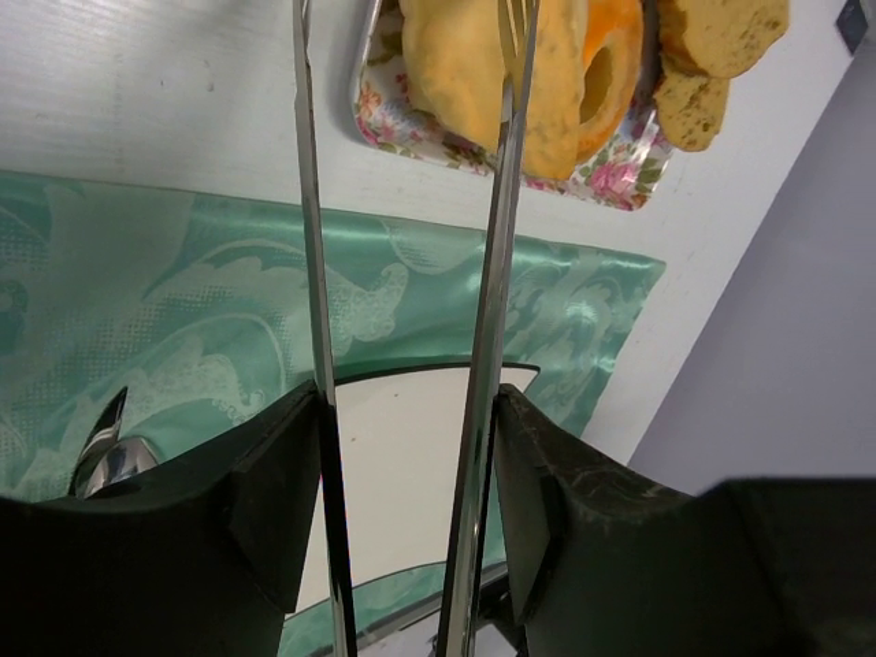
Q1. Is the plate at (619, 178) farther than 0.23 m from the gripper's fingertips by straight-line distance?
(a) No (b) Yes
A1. b

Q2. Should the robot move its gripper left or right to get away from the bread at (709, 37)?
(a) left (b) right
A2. a

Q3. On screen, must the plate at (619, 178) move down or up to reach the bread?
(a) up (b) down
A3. a

